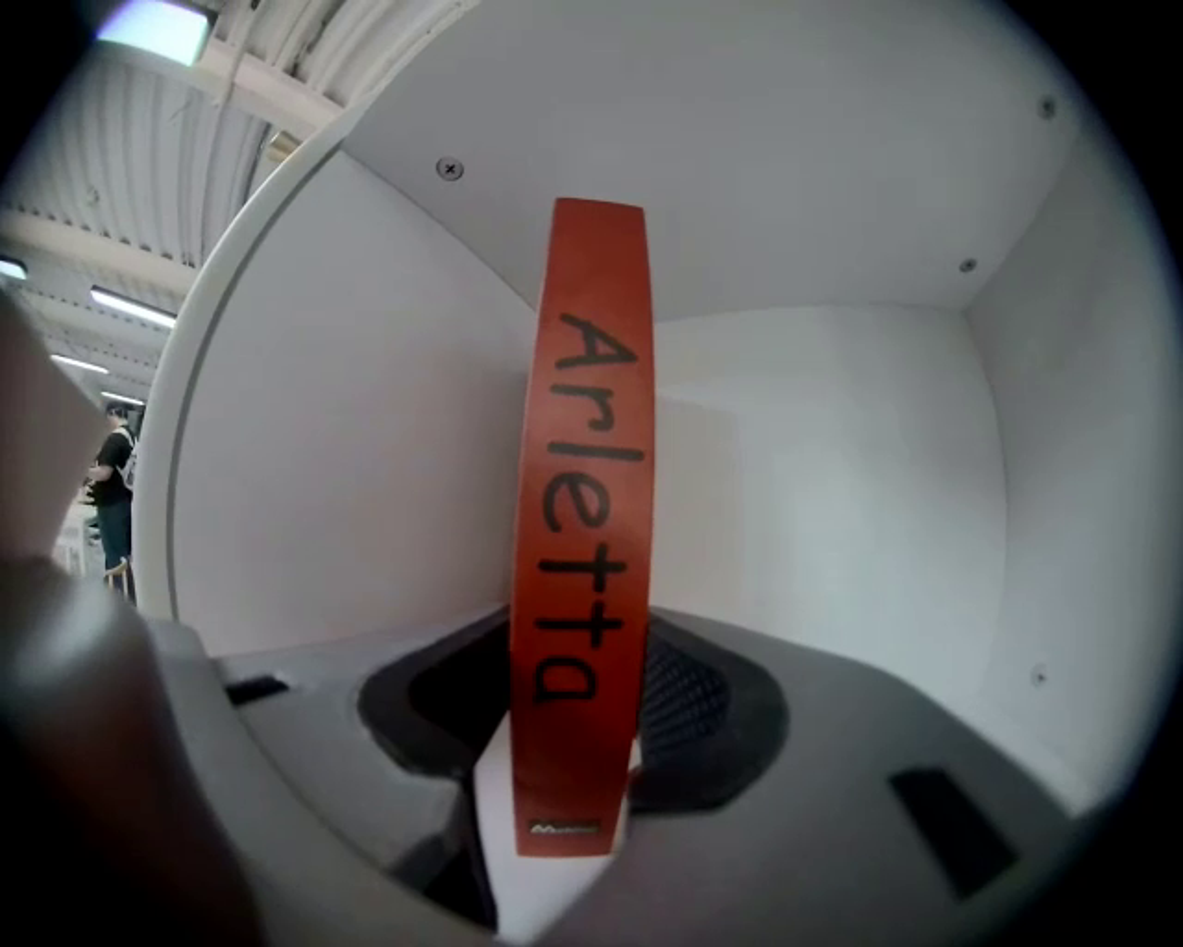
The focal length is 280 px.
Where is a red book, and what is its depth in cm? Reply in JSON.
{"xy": [583, 520], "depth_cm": 8.1}
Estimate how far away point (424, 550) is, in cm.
13.0
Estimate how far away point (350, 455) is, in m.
0.097
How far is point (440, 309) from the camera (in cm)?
13.1
